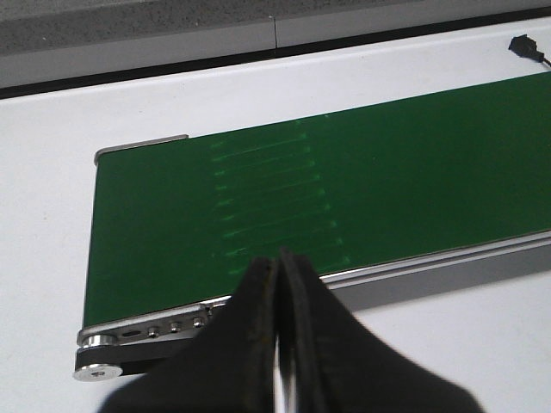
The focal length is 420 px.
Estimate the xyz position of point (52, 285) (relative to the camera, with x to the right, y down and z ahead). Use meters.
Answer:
(-0.189, 0.083, 0.361)

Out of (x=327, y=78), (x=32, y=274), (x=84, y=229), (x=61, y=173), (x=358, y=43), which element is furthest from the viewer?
(x=358, y=43)

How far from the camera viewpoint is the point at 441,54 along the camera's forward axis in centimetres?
52.2

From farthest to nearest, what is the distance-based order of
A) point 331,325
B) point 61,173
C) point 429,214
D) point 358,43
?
point 358,43
point 61,173
point 429,214
point 331,325

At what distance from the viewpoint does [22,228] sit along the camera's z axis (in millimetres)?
398

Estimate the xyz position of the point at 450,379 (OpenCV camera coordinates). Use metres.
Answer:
(0.123, 0.136, 0.301)

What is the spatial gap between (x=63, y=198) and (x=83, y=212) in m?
0.030

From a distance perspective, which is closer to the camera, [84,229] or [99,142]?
[84,229]

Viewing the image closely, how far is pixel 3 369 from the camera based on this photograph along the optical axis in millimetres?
321

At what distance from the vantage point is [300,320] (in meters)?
0.081

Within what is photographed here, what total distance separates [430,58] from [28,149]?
1.556 ft

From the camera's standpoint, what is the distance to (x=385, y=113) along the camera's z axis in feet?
1.201

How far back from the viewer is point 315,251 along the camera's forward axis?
0.947 feet

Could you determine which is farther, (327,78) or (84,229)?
(327,78)

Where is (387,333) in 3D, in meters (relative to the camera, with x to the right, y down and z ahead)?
(0.085, 0.111, 0.323)

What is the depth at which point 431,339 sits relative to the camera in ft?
1.045

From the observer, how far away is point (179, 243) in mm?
300

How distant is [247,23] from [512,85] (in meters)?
0.293

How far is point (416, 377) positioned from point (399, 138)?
305 mm

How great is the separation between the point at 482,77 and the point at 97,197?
1.414 ft

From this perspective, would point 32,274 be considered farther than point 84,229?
No

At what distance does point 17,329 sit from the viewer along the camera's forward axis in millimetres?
340

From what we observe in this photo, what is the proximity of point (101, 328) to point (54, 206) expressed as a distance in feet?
0.643
